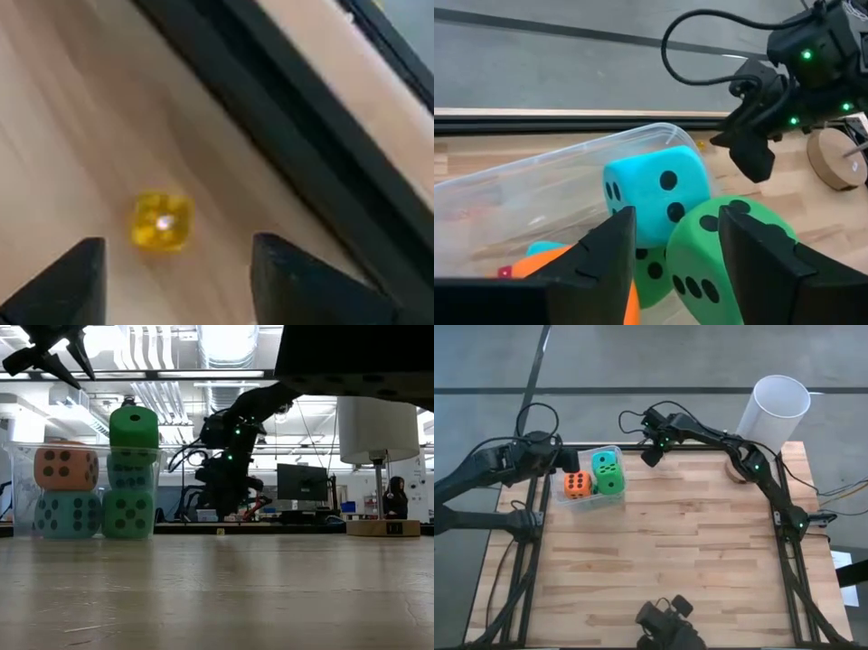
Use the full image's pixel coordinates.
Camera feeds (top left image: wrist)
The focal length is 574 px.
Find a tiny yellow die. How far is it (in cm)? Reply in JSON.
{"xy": [162, 223], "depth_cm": 14.7}
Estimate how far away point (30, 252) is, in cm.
15.0
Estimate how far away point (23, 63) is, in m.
0.15
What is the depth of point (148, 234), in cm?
14.7
